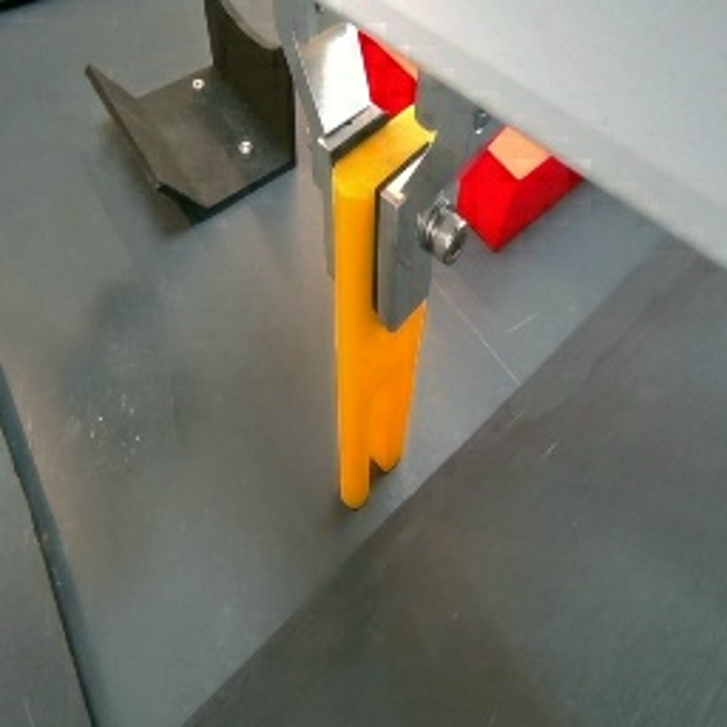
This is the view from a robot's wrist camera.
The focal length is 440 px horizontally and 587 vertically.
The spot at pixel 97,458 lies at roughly 0.237 m from the camera.
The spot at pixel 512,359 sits 0.280 m from the camera.
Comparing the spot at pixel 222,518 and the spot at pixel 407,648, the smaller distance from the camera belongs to the spot at pixel 407,648.
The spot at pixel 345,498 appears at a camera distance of 0.228 m.
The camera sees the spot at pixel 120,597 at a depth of 0.209 m.
